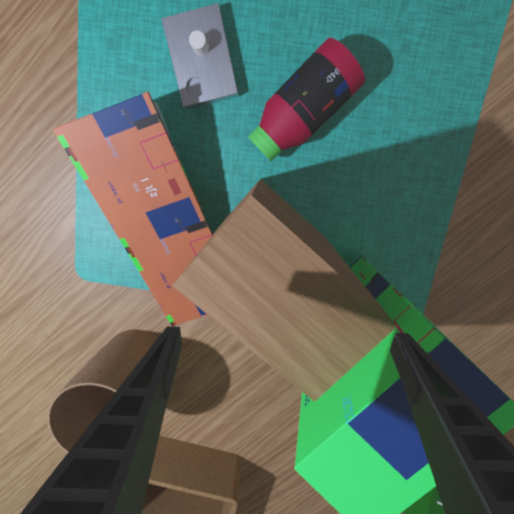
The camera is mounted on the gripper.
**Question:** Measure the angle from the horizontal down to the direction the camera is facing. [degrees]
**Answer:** 75

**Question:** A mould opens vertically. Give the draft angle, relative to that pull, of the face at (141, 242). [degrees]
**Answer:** 74

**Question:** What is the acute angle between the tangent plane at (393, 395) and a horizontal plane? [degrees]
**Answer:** 11

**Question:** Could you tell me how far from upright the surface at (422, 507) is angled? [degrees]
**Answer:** 0

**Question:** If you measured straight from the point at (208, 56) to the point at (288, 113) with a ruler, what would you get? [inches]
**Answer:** 3.6

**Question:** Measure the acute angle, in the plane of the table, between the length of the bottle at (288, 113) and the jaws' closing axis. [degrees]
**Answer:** 46

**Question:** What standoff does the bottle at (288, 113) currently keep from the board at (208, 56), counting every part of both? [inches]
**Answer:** 1.1

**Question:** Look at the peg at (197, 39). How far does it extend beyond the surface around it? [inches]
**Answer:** 0.7

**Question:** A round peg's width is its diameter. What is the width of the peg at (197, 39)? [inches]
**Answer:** 0.5

